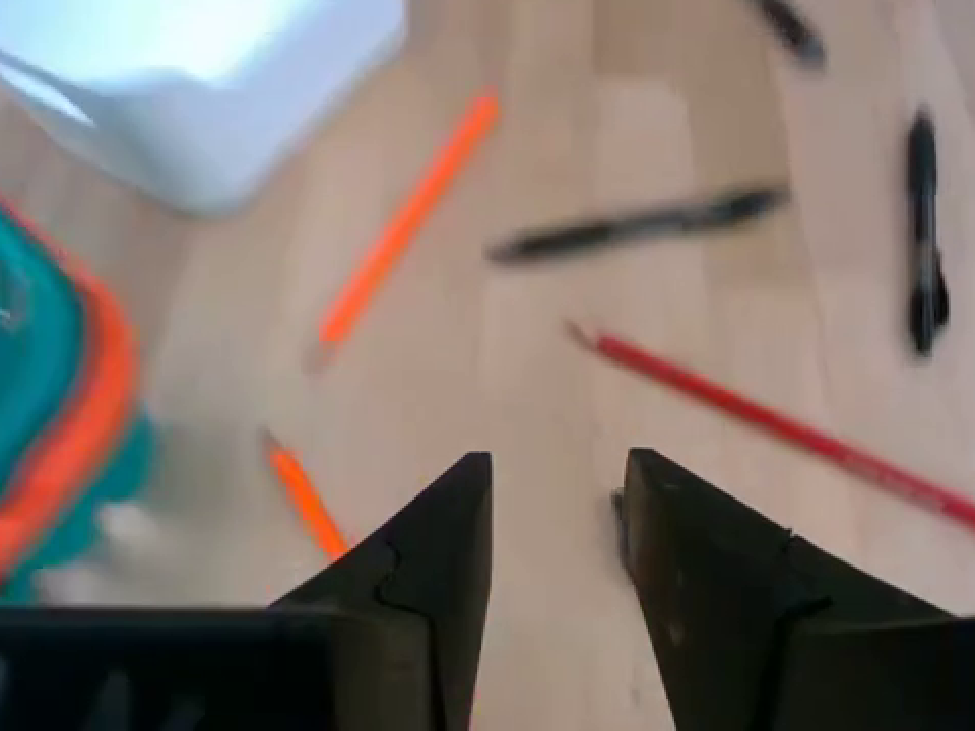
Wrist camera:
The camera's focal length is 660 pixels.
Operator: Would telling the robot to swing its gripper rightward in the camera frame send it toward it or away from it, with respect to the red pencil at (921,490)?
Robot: toward it
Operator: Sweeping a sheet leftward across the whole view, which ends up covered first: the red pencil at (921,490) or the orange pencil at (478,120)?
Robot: the red pencil
